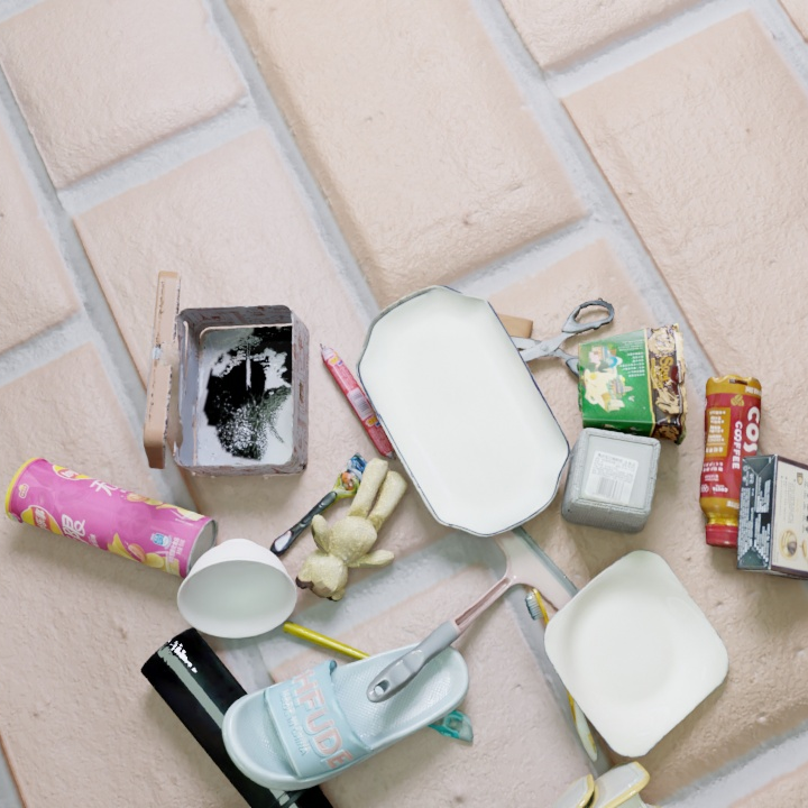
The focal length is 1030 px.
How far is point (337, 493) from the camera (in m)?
1.089
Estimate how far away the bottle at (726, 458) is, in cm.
106.2
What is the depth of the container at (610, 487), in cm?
103.8
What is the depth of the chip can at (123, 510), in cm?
108.7
